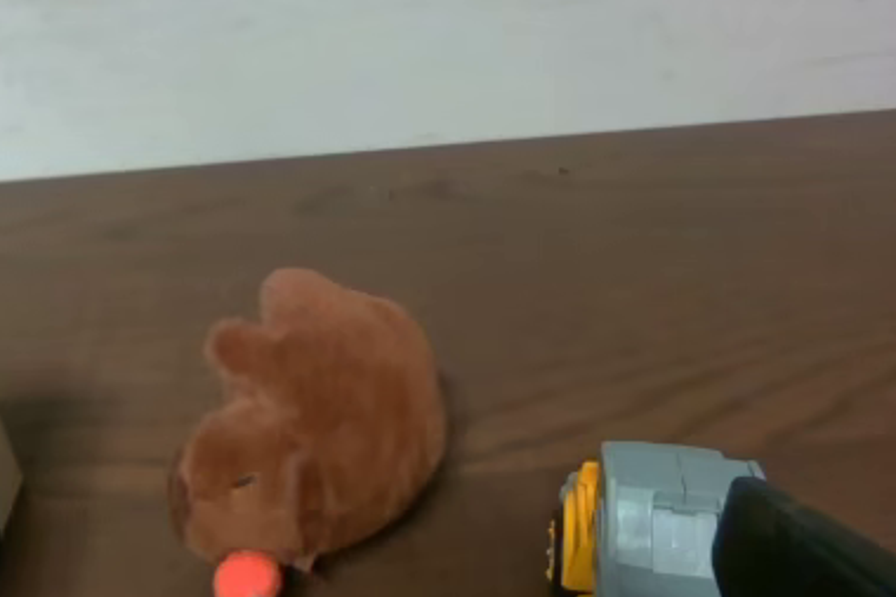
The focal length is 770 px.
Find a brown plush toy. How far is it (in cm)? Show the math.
Location: (312, 456)
Endpoints: (281, 559), (352, 290)
Size in the image = √((352 − 281)² + (559 − 290)²) = 278 px
Actual size ≈ 9.9 cm
Distance = focal length × actual size / size in the image = 770 × 9.9 / 278 = 27.4 cm
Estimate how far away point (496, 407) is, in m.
0.358
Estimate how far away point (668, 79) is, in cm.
60.9
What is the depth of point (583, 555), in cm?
23.2
